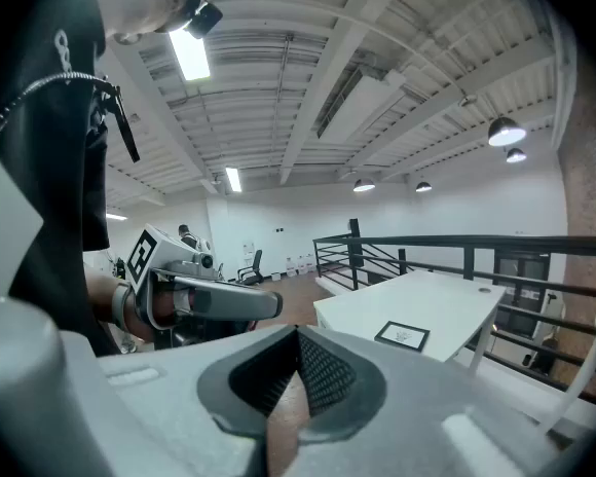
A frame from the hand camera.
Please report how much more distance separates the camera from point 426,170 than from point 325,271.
2.9ft
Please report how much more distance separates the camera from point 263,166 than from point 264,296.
11.5ft
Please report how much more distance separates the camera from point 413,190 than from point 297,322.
10.6ft
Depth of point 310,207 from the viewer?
14.8ft
